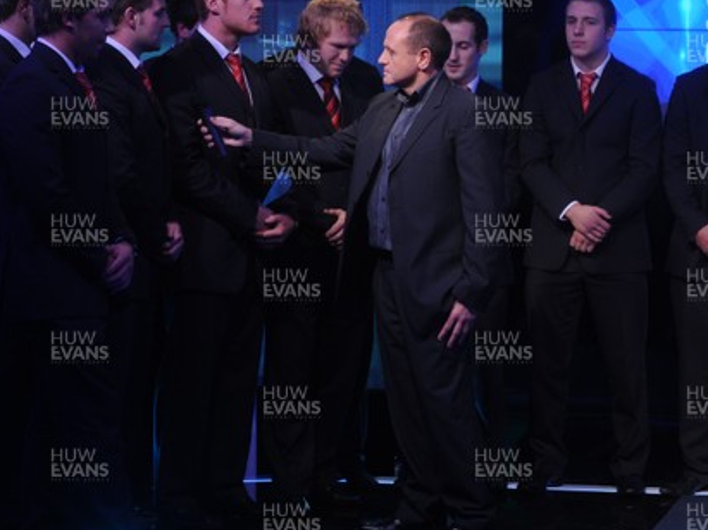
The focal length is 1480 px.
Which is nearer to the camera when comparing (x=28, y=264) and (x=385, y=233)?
(x=28, y=264)

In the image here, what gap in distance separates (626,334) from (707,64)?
122cm

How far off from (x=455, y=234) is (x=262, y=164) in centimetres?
85

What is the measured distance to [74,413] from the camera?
14.1ft

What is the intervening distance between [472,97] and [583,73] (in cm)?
132

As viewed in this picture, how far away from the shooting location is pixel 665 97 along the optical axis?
21.8 ft

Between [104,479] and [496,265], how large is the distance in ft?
4.98

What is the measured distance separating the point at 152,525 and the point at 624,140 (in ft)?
8.24

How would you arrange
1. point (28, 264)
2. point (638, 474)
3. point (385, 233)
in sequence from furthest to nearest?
1. point (638, 474)
2. point (385, 233)
3. point (28, 264)

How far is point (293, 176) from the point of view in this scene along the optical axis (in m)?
5.60

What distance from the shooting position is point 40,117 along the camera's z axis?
13.7ft

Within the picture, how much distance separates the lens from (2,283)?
4364mm

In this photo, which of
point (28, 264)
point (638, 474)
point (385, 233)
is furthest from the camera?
point (638, 474)

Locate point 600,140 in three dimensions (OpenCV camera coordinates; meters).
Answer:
(1.02, -0.52, 6.16)

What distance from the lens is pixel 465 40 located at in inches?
243

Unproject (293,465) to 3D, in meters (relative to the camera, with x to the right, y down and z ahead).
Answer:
(-0.23, 0.77, 5.67)

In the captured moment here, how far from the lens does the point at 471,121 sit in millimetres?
5020

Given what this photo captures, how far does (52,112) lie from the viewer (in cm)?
420

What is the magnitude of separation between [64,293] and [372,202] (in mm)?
1348

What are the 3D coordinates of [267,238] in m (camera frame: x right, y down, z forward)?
(-0.32, -0.10, 5.45)

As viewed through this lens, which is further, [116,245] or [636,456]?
[636,456]

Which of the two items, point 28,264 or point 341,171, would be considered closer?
point 28,264

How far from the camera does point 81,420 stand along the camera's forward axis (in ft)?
14.1
